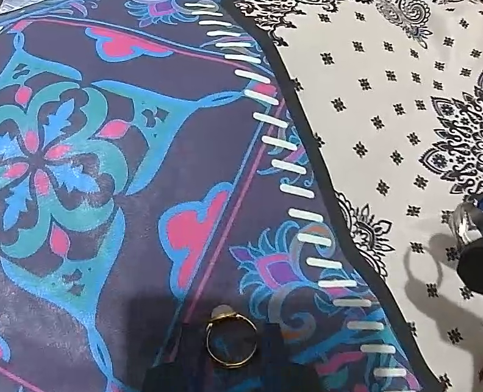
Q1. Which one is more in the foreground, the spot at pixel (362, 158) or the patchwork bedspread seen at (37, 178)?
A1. Looks like the patchwork bedspread seen at (37, 178).

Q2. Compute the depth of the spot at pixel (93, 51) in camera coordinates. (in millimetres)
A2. About 144 mm.

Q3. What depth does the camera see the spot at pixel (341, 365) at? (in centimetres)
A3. Roughly 12 cm.

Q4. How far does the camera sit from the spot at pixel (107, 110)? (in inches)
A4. Its depth is about 5 in.

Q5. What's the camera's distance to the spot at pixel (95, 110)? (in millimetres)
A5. The depth is 132 mm.

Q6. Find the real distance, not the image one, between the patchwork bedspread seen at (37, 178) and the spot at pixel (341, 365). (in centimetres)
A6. I'd say 13 cm.

